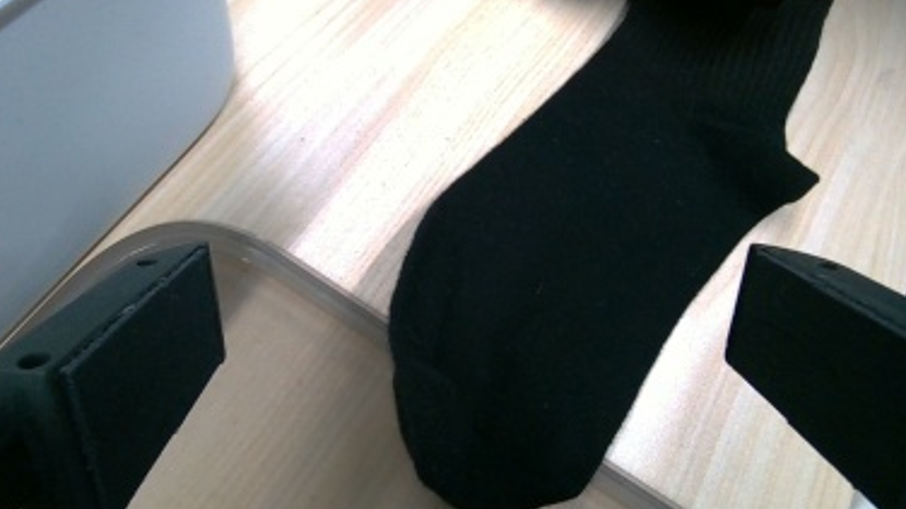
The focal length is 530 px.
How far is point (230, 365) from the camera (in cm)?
13.9
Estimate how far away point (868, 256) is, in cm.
18.7
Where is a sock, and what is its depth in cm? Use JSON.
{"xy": [574, 240], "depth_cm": 16.9}
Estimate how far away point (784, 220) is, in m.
0.186
